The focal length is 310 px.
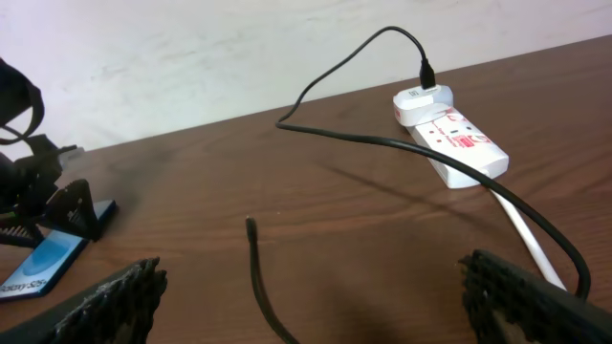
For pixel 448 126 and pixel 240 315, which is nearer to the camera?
pixel 240 315

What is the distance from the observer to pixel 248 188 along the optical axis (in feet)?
1.357

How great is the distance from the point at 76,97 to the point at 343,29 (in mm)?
535

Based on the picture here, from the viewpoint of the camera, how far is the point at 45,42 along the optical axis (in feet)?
1.809

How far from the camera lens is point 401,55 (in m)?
0.559

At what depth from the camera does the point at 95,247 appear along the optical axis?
0.391 m

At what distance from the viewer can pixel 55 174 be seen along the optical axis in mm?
366

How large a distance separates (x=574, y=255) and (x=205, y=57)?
57.3cm

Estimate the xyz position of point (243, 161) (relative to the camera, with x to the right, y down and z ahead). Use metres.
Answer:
(-0.091, -0.013, 0.474)

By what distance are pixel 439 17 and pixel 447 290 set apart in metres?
0.469

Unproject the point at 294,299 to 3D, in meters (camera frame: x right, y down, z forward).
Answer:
(-0.008, 0.110, 0.263)

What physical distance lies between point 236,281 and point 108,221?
25.4 cm

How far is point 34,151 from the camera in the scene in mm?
382

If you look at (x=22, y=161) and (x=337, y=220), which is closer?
(x=337, y=220)

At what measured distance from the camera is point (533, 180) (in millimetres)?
307

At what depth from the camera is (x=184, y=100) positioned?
612 millimetres

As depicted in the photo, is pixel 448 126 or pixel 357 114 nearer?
pixel 448 126

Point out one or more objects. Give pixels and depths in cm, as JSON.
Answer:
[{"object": "charger", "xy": [255, 272], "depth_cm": 29.5}]
